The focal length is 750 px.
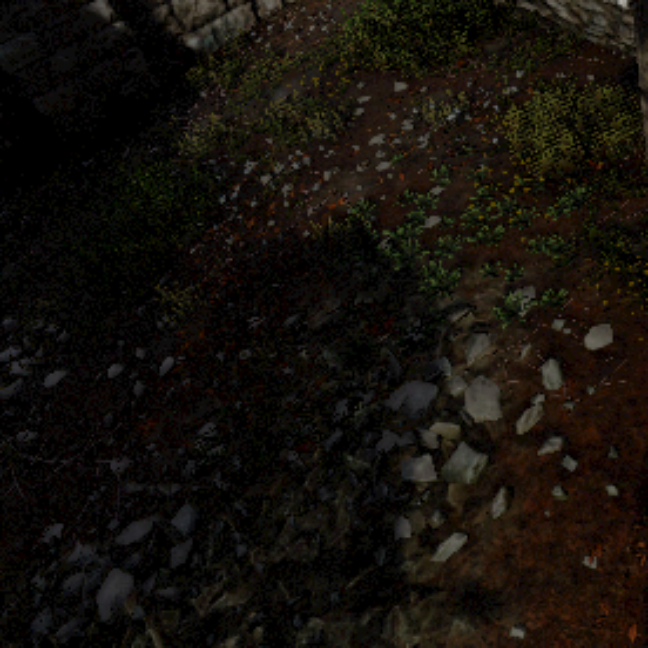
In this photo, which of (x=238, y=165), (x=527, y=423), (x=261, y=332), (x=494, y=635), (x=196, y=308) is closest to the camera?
(x=494, y=635)

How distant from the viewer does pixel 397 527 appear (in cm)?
394

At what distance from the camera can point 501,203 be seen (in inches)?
206

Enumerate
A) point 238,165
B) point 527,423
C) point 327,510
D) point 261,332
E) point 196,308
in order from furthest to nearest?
point 238,165
point 196,308
point 261,332
point 327,510
point 527,423

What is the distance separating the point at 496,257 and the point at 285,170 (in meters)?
2.66

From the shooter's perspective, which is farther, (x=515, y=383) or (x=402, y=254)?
(x=402, y=254)

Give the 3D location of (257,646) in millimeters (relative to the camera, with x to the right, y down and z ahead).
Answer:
(-249, 1412, 3852)

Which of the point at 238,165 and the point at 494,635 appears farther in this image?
the point at 238,165

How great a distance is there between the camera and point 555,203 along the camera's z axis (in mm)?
4996

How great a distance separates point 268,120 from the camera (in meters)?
7.41

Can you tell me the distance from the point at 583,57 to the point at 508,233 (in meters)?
2.32

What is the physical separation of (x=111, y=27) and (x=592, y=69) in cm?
578

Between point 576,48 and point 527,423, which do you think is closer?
point 527,423

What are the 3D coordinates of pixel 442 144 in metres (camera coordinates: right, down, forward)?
(1.00, -1.51, 6.15)

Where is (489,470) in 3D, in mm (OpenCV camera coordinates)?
(856, 726, 3908)

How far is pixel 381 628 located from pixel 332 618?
26cm

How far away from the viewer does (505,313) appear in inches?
177

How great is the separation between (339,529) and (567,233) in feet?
7.44

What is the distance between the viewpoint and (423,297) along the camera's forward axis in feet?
16.3

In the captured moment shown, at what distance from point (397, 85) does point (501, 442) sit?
4.36 meters

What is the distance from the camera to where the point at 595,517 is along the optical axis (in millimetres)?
3469

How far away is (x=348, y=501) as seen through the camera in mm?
4170

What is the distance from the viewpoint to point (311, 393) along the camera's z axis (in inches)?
190
